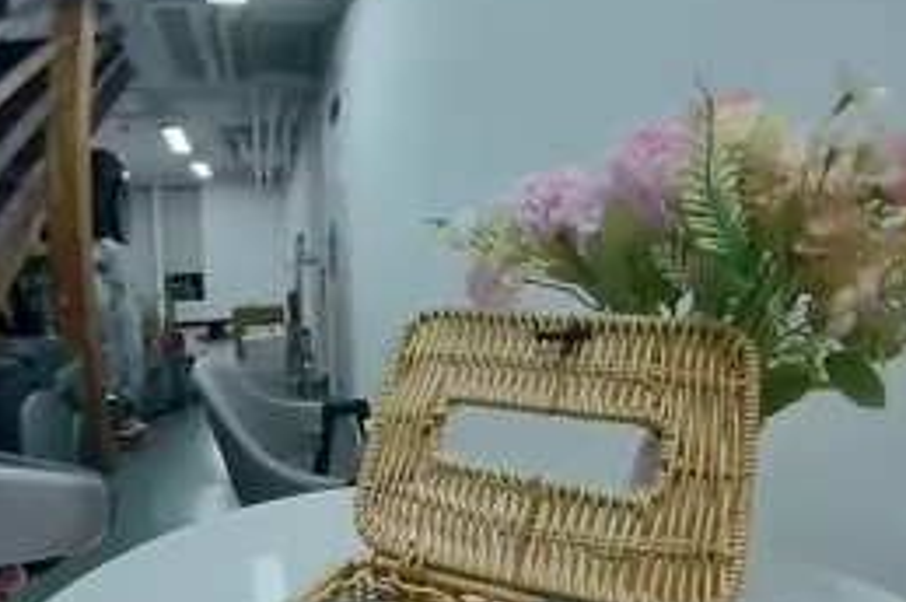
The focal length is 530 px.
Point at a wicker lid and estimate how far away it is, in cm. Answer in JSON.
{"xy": [666, 547], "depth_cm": 20.1}
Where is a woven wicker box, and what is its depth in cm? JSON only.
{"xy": [473, 554], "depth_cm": 23.0}
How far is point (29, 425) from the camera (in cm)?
147.4
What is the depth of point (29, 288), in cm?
217.8
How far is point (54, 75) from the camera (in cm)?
187.7
